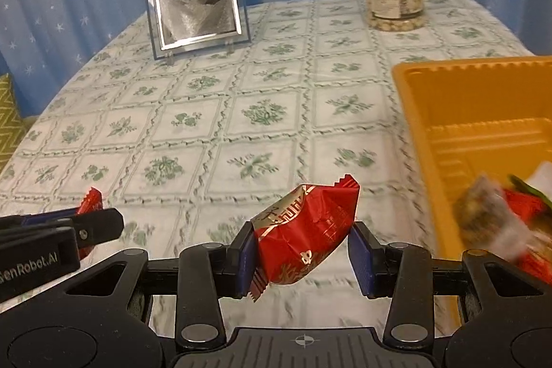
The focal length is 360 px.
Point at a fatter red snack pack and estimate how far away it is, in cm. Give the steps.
Pixel: (308, 234)
Edge pixels: (278, 201), (320, 261)
Apparent span = sqrt((320 - 278)**2 + (261 - 201)**2) = 73 px
True span ~ 2.9 cm
Distance from the camera = focal length * true span / apparent span = 360 * 2.9 / 73 = 14.3 cm
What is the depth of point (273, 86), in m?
0.454
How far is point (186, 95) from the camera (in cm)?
46.9
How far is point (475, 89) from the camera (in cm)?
33.0
